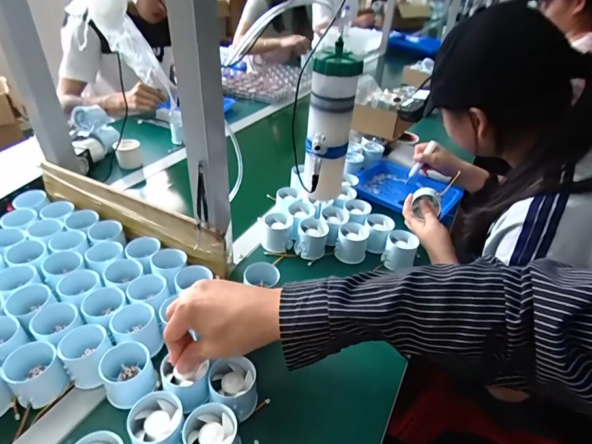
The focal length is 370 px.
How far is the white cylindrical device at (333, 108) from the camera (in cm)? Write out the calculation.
Edges: (341, 36), (326, 200)
Real span ≈ 20.7 cm
Apparent span = √((341 − 326)² + (200 − 36)²) = 165 px
Depth = focal length × real span / apparent span = 370 × 20.7 / 165 = 46.4 cm
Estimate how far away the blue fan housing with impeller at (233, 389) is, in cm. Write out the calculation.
Edges: (238, 357), (238, 422)
Real span ≈ 7.4 cm
Apparent span = 422 − 357 = 65 px
Depth = focal length × real span / apparent span = 370 × 7.4 / 65 = 42.1 cm
